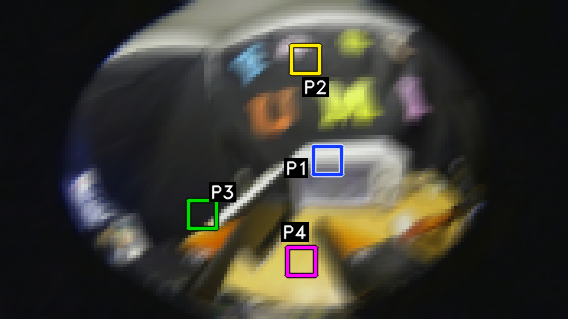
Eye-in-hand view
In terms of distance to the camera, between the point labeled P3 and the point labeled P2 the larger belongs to the point labeled P3.
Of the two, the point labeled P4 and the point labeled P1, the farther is the point labeled P1.
